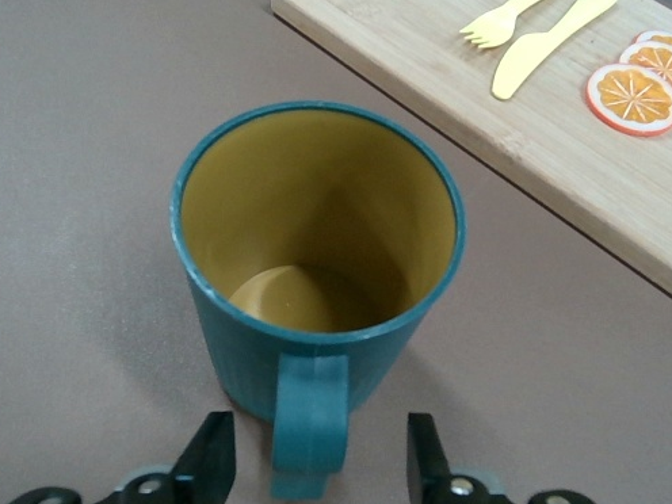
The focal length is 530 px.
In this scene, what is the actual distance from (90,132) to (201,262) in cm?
15.3

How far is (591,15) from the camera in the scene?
1.206ft

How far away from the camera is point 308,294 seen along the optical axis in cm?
23.9

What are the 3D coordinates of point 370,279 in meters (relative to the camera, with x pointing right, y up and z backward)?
(0.015, -0.012, -0.233)

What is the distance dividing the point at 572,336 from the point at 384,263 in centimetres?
10.4

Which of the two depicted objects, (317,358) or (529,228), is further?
(529,228)

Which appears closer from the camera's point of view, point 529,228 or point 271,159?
point 271,159

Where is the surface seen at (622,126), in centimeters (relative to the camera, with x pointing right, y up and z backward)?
(17.1, 7.5, -30.7)

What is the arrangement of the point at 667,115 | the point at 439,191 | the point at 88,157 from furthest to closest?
the point at 667,115 > the point at 88,157 > the point at 439,191

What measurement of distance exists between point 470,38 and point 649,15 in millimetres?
162

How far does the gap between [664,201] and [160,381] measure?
0.273 metres

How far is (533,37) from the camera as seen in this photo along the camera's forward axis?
0.343 meters

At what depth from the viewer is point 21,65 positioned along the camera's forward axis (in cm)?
30.1

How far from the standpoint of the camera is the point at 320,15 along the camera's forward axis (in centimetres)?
33.4

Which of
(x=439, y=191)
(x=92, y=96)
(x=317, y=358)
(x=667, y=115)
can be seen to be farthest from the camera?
(x=667, y=115)

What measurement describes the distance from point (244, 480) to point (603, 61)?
337mm

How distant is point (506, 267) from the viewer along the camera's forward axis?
26.3cm

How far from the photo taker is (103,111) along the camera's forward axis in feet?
0.949

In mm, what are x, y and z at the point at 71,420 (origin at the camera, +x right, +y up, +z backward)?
(-100, -64, -200)

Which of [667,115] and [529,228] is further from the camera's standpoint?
[667,115]

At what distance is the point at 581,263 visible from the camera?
27.0cm

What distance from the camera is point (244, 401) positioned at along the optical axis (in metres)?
0.195

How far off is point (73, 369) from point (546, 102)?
289 millimetres
